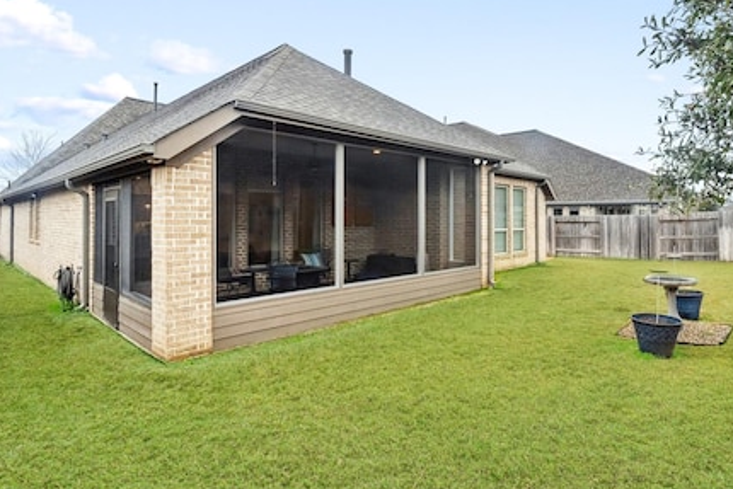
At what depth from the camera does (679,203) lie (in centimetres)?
280

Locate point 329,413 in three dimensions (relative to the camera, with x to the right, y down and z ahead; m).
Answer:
(-0.29, 1.47, 4.36)

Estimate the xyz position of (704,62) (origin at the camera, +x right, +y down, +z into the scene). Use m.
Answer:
(1.87, -1.01, 2.34)

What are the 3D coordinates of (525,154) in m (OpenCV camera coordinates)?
(9.27, -5.25, 26.12)

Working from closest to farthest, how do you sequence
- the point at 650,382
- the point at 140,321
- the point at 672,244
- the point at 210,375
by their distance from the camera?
the point at 650,382 < the point at 210,375 < the point at 140,321 < the point at 672,244

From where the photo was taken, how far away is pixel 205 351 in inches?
240

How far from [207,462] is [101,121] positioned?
68.2ft

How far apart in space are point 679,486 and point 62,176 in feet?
33.2

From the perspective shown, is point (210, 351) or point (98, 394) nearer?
point (98, 394)

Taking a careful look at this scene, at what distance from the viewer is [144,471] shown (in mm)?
3566

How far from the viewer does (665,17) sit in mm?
2462

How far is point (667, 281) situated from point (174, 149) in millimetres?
6557

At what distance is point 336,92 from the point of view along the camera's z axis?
847 centimetres

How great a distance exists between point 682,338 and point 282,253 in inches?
341

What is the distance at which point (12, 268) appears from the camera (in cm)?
1724

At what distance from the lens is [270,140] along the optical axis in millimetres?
8562

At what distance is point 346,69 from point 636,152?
38.4ft

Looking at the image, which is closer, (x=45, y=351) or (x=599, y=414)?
(x=599, y=414)

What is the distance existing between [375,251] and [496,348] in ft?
22.8

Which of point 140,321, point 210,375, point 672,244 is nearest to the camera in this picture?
point 210,375

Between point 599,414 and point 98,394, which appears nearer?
point 599,414

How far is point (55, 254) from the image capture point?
39.2 ft

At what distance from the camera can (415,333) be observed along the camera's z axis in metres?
6.97
